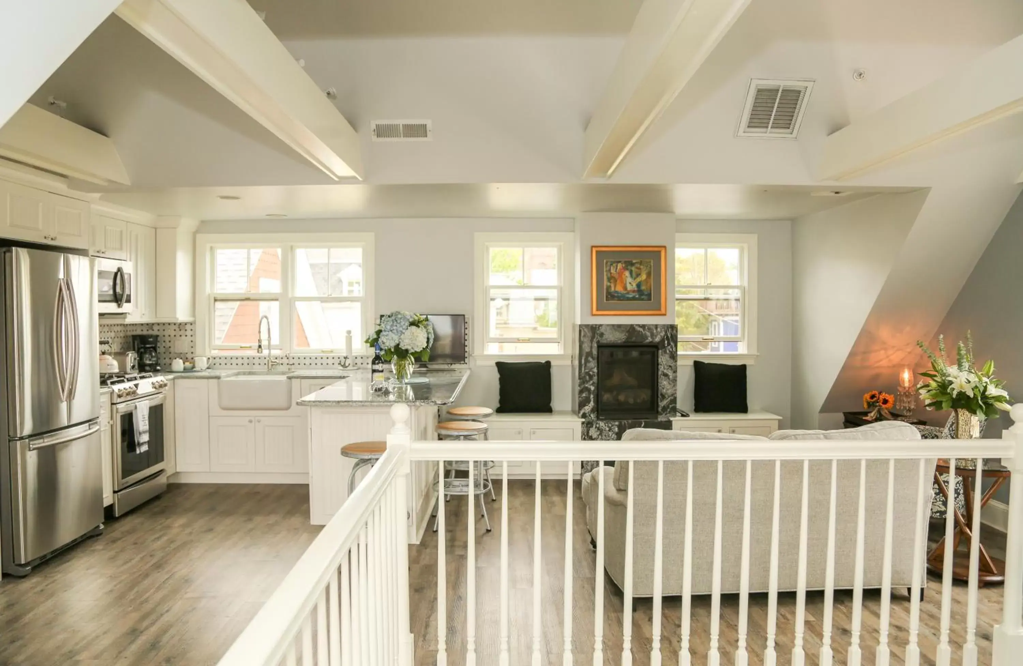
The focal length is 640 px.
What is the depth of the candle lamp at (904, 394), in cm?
514.1
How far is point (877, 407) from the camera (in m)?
5.215
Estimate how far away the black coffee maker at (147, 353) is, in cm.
600.0
